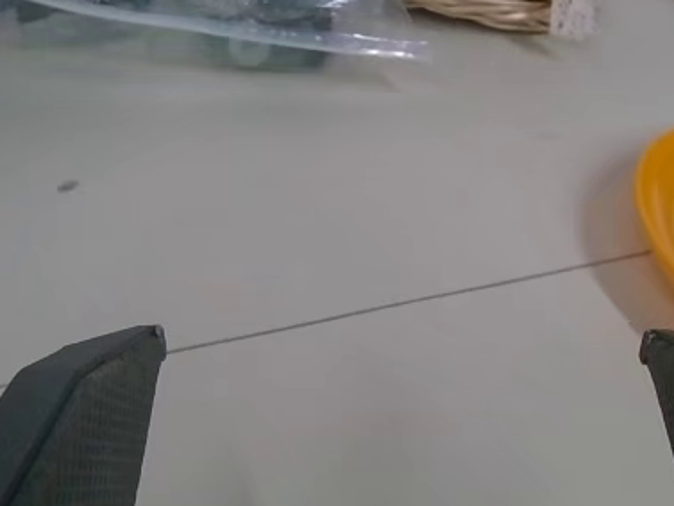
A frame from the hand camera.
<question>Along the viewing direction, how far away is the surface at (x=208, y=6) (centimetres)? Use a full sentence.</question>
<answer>The estimated depth of the surface at (x=208, y=6) from the camera is 34 cm.</answer>
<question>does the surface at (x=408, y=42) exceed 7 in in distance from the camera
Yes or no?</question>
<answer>yes</answer>
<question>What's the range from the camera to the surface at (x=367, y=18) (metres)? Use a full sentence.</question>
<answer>The range from the camera to the surface at (x=367, y=18) is 0.36 m.</answer>
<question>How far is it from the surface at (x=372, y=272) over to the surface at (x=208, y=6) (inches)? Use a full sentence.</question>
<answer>The surface at (x=372, y=272) and the surface at (x=208, y=6) are 7 in apart.</answer>
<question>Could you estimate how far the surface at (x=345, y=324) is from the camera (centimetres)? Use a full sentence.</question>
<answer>The distance from the camera to the surface at (x=345, y=324) is 23 cm.</answer>
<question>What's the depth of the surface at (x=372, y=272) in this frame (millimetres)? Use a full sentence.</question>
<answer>In camera coordinates, the surface at (x=372, y=272) has a depth of 252 mm.</answer>
